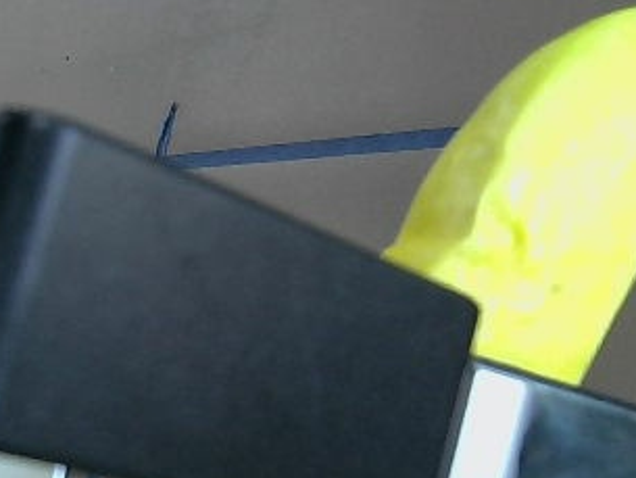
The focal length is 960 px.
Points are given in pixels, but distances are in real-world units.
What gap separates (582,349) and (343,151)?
0.36 meters

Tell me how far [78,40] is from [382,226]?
31.5cm

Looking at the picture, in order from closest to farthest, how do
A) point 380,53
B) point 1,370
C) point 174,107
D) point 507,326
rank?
1. point 1,370
2. point 507,326
3. point 380,53
4. point 174,107

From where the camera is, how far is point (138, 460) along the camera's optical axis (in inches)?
3.40

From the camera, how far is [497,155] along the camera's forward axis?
0.482ft

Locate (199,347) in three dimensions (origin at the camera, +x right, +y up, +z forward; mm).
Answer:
(-11, -10, 91)

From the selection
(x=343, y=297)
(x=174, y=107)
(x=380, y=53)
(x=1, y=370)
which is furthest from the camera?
(x=174, y=107)

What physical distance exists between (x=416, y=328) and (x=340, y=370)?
11mm

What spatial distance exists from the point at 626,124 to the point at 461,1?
354 mm

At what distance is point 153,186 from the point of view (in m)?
0.09

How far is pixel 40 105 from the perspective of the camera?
687 mm

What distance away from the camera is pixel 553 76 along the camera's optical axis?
15.1 cm

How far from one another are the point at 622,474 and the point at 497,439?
22mm

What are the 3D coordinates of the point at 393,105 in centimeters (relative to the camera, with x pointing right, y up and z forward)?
(3.7, 6.7, 49.8)

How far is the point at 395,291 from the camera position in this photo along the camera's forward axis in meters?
0.11

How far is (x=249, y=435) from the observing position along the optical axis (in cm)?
9.7

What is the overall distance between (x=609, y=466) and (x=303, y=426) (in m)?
0.05

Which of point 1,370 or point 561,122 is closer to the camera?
point 1,370

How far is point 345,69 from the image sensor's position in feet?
1.72

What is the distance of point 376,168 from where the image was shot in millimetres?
492

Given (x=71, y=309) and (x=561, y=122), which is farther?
(x=561, y=122)

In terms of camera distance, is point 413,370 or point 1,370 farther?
point 413,370

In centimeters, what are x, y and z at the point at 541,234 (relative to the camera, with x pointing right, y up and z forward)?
(3.2, 0.0, 14.5)
